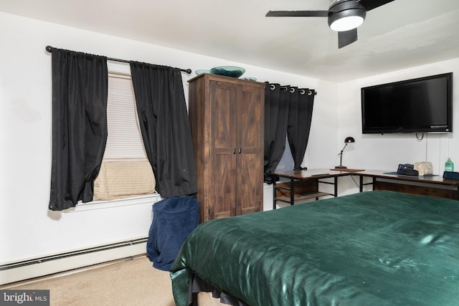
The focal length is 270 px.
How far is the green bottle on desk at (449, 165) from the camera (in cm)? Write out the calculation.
Edge pixels: (449, 157), (449, 171)
True size ~ 18.6 cm
Size in pixels = 171 - 157 = 14 px
Distance from the camera = focal length * true size / size in pixels = 270 * 18.6 / 14 = 358.7 cm
